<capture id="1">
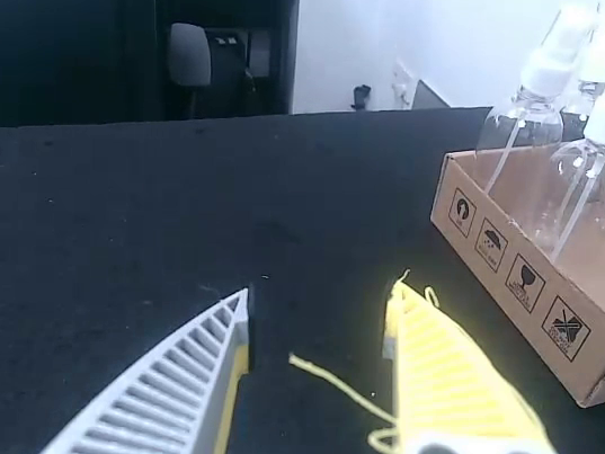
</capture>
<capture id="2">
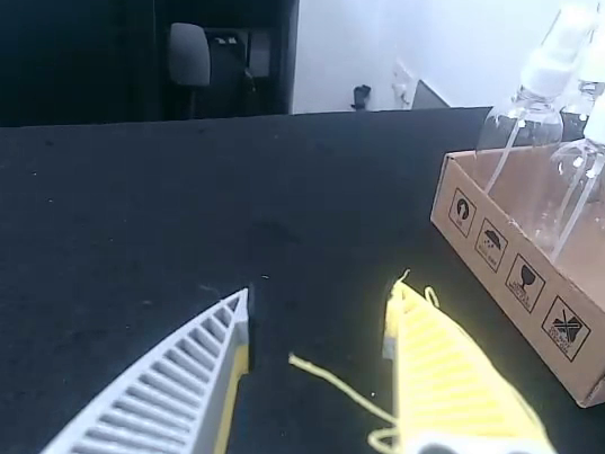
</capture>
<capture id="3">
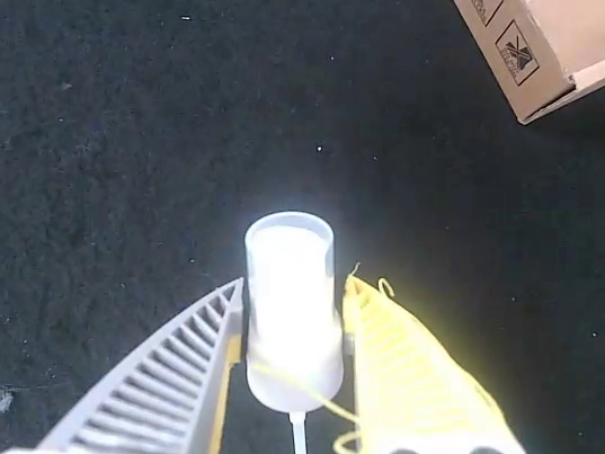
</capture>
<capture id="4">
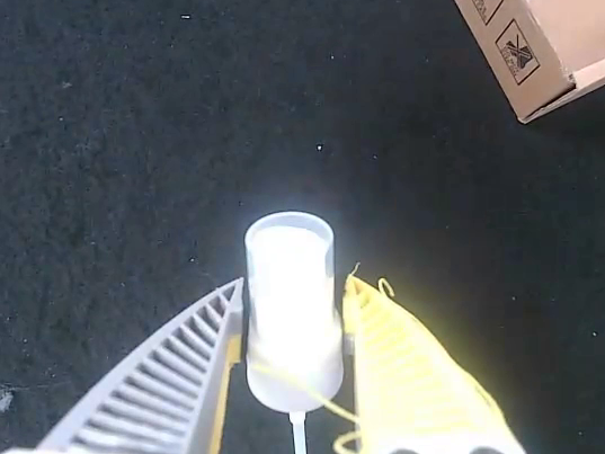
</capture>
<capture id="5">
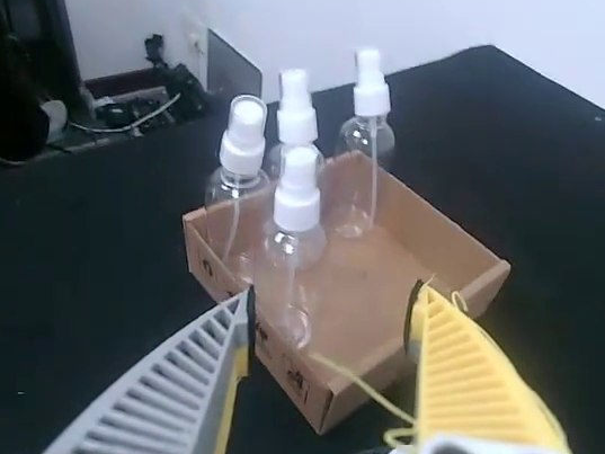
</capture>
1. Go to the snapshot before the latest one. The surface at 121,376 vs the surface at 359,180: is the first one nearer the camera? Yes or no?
yes
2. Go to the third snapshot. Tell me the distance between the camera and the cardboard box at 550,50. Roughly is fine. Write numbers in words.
nineteen centimetres
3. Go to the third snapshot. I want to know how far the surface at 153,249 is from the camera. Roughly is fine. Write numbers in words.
twenty-four centimetres
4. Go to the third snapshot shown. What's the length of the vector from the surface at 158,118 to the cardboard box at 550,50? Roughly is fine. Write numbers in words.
seventeen centimetres
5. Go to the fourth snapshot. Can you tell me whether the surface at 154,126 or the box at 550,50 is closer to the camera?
the box at 550,50
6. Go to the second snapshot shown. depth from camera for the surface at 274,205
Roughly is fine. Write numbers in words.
thirty-five centimetres
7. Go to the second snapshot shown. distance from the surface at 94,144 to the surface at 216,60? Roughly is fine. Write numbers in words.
fifty-five centimetres
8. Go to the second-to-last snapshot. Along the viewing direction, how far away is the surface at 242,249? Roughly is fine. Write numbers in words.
twenty-four centimetres
